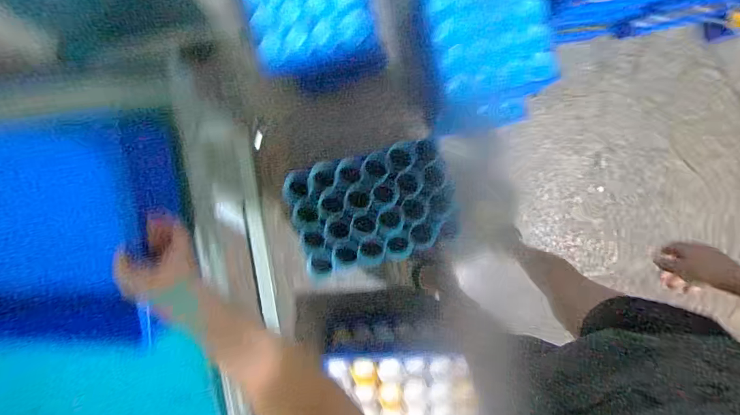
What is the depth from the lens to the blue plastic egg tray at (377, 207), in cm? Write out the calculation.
Opposite edges: (292, 227), (452, 187)
Actual size across the view: about 41.3 cm
Size in the image = sqrt((452 - 292)^2 + (227 - 187)^2) = 165 px
Focal length: about 380 px
Distance = focal length * actual size / size in the image = 380 * 41.3 / 165 = 95.1 cm
